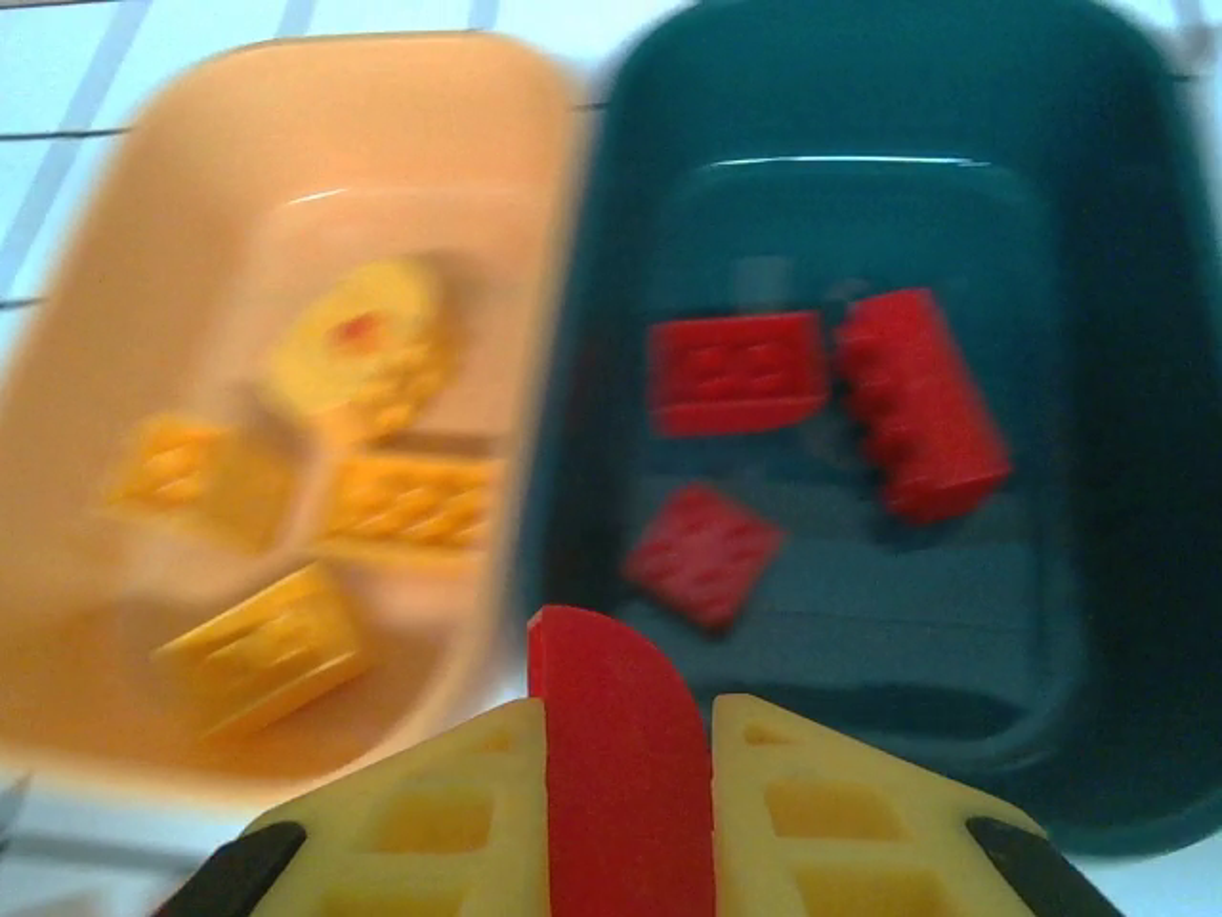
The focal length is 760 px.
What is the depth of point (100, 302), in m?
0.247
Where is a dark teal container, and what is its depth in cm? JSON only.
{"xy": [799, 153], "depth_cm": 28.4}
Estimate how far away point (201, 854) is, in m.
0.223
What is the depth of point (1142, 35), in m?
0.213
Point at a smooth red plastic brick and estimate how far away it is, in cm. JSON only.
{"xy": [936, 440], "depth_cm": 20.7}
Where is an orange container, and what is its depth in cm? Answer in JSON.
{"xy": [291, 163], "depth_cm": 29.9}
